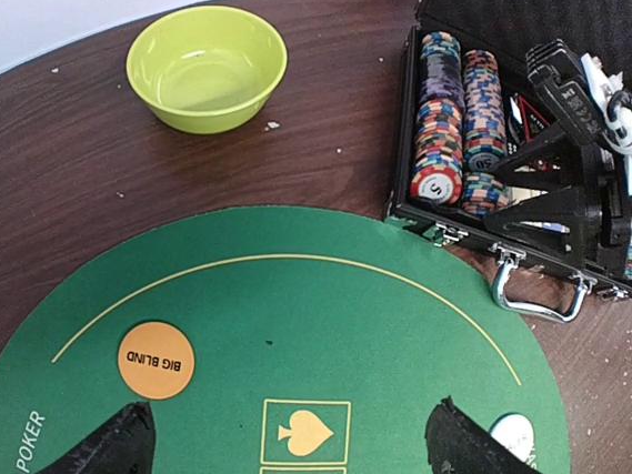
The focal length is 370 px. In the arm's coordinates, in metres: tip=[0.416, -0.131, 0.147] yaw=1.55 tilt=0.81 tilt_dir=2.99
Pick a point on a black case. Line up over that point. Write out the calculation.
Black case: pixel (504, 8)
Where the gripper would land: (264, 396)
Gap right in the image ≈ 0.214 m
Gap up in the image ≈ 0.316 m
Image right, in the arm's axes = (cos(yaw), sin(yaw)) = (cos(1.55), sin(1.55)) = (0.021, 1.000)
Image up, in the arm's axes = (-sin(yaw), cos(yaw)) = (-1.000, 0.021)
Move = gap right × image right + gap up × image up = 0.214 × (0.021, 1.000) + 0.316 × (-1.000, 0.021) = (-0.312, 0.221) m
New position = tip + move = (0.416, -0.131) + (-0.312, 0.221) = (0.104, 0.090) m
Length of the move = √((-0.312)² + 0.221²) = 0.382 m
Lined up already (within 0.02 m)? 0.382 ≥ 0.02, so no
